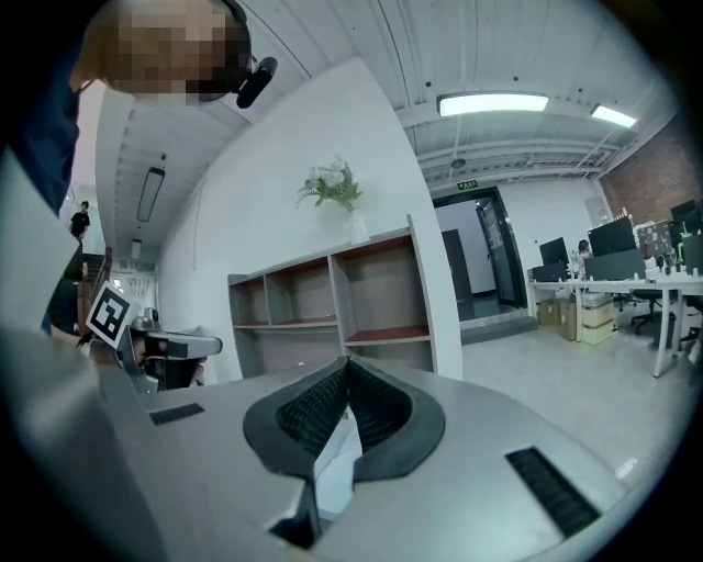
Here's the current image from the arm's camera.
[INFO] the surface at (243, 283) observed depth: 0.725 m
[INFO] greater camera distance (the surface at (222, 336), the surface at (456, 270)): the surface at (456, 270)
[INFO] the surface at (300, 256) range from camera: 0.707 m
